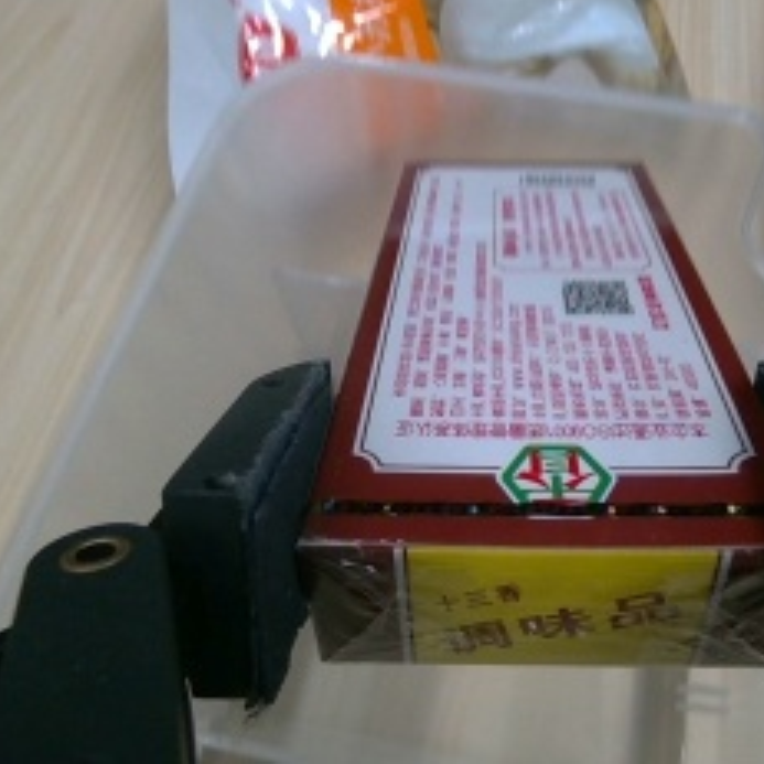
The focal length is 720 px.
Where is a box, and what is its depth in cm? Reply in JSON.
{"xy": [560, 520], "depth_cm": 7.9}
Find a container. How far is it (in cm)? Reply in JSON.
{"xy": [243, 309], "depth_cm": 18.1}
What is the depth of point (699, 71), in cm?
29.9
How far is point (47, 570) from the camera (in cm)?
6.3
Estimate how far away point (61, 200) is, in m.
0.268
